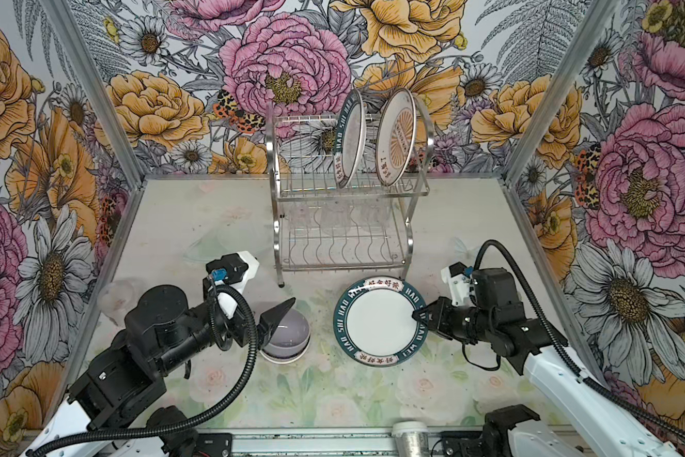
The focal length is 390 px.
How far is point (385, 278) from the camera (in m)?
0.882
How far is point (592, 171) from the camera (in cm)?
93.6
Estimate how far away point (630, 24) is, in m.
0.828
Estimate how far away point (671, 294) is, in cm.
73.1
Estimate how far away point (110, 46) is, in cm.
96.5
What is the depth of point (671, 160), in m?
0.730
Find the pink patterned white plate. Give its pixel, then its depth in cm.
(393, 150), 85.8 cm
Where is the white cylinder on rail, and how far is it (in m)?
(413, 447), 0.722 m
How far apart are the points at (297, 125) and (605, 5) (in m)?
0.769
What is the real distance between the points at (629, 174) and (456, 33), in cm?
49.2
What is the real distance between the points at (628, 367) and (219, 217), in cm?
103.0
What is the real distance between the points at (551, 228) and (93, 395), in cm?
113.1
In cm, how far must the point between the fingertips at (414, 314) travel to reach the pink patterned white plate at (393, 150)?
35.3
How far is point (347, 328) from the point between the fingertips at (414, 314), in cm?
14.4
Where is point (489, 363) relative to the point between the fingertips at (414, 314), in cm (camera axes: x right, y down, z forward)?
9.1, 4.5, -14.9
